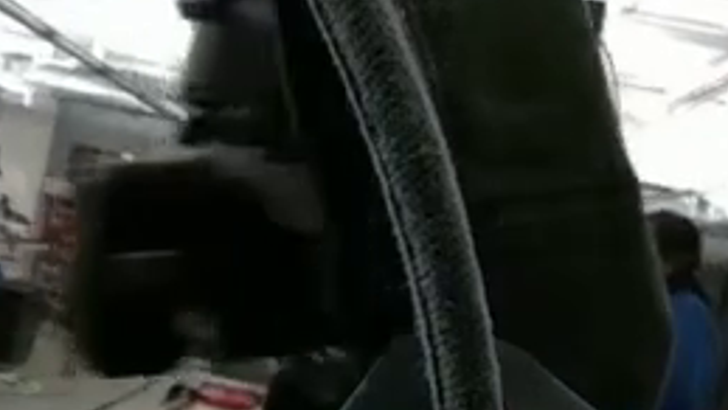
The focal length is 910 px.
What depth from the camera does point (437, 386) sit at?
0.253 feet

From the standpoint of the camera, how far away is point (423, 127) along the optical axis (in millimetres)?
74

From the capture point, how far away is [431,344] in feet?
0.251

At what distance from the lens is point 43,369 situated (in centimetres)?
558.1

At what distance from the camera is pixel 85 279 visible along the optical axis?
26.8 cm

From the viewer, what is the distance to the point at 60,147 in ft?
18.111

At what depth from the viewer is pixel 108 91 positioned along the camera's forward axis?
556.7 centimetres

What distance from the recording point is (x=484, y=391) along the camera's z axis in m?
0.076

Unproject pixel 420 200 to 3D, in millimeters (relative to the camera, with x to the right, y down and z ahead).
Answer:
(5, 0, 75)
